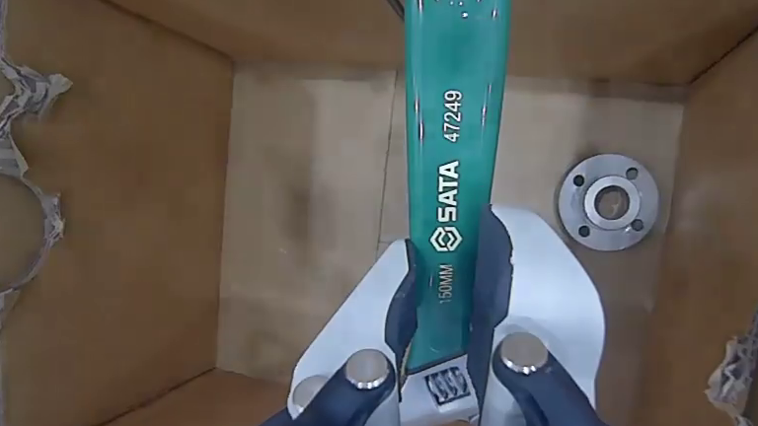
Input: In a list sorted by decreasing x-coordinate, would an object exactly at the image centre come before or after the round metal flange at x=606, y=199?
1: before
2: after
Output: 2: after
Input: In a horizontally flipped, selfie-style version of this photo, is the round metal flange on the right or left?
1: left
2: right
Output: 1: left
